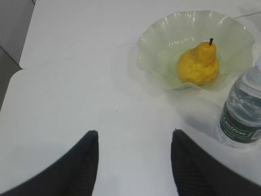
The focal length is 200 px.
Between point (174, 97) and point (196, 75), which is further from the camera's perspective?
point (174, 97)

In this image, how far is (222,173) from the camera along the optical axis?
0.075 metres

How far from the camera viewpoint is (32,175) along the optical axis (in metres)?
0.350

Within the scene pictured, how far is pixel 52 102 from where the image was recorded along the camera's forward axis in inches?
17.22

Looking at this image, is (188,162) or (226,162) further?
(226,162)

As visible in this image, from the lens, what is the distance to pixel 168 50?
1.500 ft

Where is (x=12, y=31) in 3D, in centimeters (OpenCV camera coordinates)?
(-60.3, -30.3, 102.7)

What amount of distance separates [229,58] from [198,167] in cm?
37.9

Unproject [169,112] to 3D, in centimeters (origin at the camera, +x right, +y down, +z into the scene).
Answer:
(7.1, 3.9, 36.9)

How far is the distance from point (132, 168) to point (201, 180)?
10.42 inches

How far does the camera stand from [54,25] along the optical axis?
24.21 inches

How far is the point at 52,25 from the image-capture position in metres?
0.620

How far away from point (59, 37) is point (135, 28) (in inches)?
8.75

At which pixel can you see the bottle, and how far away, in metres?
[242,110], 0.237 metres

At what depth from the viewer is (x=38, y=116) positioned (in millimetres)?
420

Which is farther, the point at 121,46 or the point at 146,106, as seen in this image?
the point at 121,46

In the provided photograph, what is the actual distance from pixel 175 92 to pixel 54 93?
0.263 metres

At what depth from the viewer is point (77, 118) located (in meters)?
0.399
